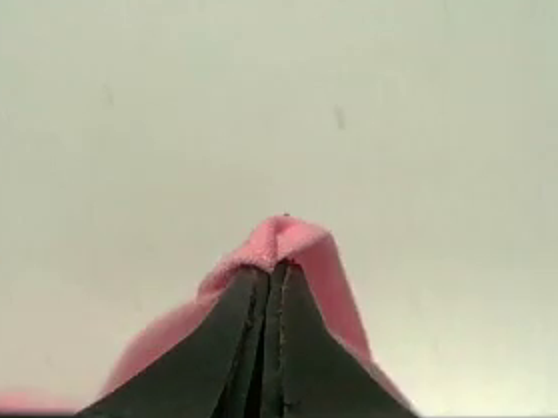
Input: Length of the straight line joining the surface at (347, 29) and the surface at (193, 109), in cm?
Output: 13.1 cm
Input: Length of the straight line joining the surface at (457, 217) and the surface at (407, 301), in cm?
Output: 6.2 cm
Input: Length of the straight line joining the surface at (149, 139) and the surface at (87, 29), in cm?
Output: 16.0 cm
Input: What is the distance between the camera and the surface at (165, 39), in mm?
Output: 651 mm
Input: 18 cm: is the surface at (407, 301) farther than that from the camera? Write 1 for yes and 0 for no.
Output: 1
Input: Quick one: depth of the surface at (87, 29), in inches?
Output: 27.3 in
